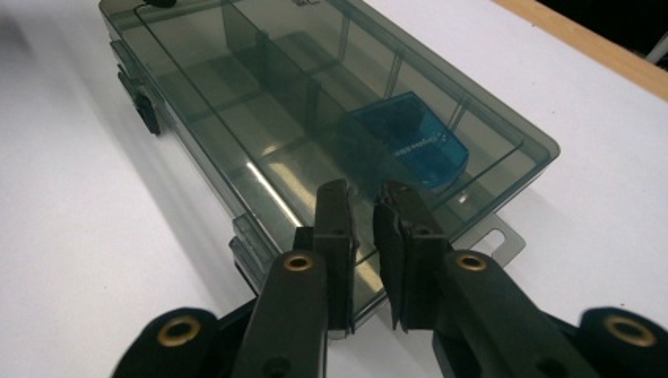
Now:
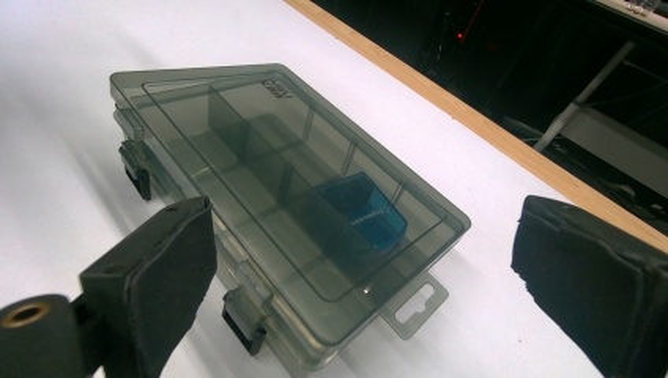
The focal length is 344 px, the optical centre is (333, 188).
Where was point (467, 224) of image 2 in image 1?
[554, 151]
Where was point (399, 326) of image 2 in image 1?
hidden
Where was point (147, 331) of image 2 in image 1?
on the gripper
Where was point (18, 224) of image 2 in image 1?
[24, 163]
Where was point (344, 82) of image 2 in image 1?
out of view
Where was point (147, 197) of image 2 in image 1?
[156, 131]
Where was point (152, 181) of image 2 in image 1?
[159, 112]
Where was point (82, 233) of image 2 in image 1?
[88, 172]
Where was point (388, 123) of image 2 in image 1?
[447, 36]
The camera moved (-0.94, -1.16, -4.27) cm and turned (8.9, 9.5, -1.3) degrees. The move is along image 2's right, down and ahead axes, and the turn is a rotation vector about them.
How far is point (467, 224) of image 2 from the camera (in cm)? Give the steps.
Match in image 1: (554, 151)
Lens distortion: small
With the camera's turn undone = (554, 151) rotated by (-8.9, -9.5, 1.3) degrees = (480, 210)
Parallax in y = 210 - 224 = -14 px
Pixels from centre = 210 - 188 = 22 px
Depth = (focal length · move down - pixels from centre · move ahead) / parallax = (344 · (-1.16) - 22 · (-4.27)) / (-14) = (-399.04 - (-93.94)) / (-14) = -305.1 / (-14) = 21.8 cm
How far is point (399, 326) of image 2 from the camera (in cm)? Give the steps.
Match in image 1: hidden, so can't triangulate
Estimated depth ≈ 16.6 cm
